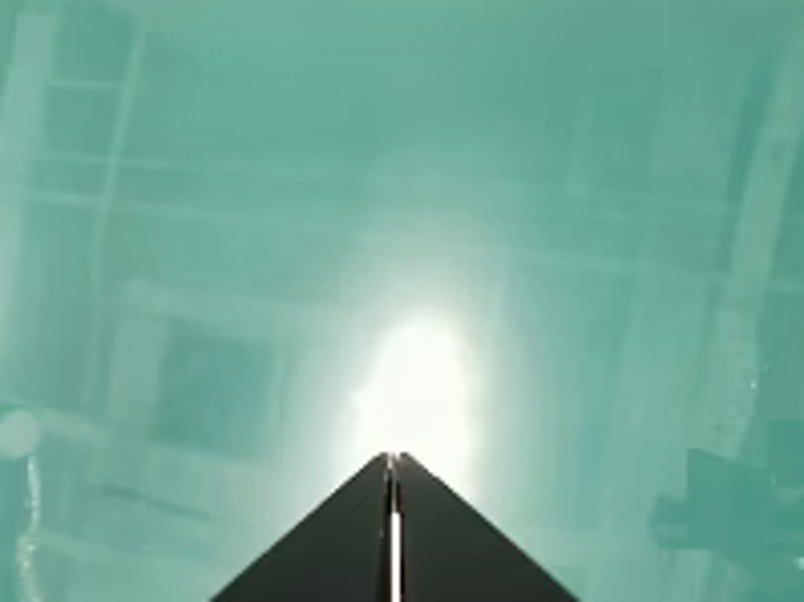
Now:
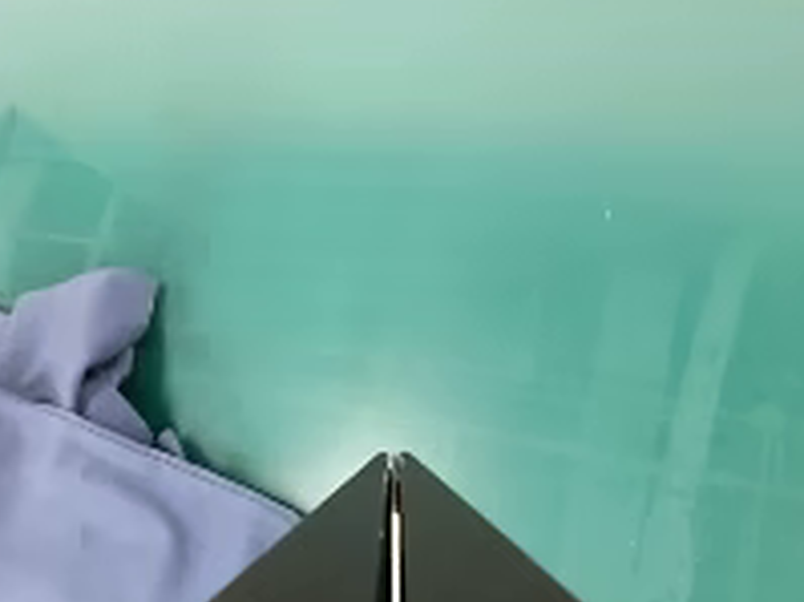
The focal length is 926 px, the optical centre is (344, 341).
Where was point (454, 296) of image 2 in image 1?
[449, 100]
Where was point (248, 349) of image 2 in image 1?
[218, 184]
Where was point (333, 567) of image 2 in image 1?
on the gripper
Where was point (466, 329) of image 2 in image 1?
[465, 138]
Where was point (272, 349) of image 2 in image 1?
[245, 182]
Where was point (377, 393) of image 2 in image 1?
[366, 223]
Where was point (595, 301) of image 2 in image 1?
[619, 88]
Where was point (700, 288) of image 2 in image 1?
[750, 60]
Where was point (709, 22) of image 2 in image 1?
out of view
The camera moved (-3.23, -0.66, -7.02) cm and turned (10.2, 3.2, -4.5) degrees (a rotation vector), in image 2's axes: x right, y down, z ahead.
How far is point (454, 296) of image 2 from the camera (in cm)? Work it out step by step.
In image 1: (449, 100)
Lens distortion: small
Without the rotation = (449, 100) rotated by (-10.2, -3.2, 4.5) degrees = (406, 277)
Parallax in x = 406 - 454 = -48 px
Pixels from centre = 406 - 344 = 62 px
Depth = (focal length * move right - pixels from centre * move ahead) / parallax = (926 * (-3.23) - 62 * (-7.02)) / (-48) = (-2990.98 - (-435.24)) / (-48) = -2555.74 / (-48) = 53.2 cm
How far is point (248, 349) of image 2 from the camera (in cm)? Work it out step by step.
In image 1: (218, 184)
Lens distortion: small
Without the rotation = (218, 184) rotated by (-10.2, -3.2, 4.5) degrees = (173, 338)
Parallax in x = 173 - 248 = -75 px
Pixels from centre = 173 - 344 = -171 px
Depth = (focal length * move right - pixels from centre * move ahead) / parallax = (926 * (-3.23) - (-171) * (-7.02)) / (-75) = (-2990.98 - 1200.42) / (-75) = -4191.4 / (-75) = 55.9 cm
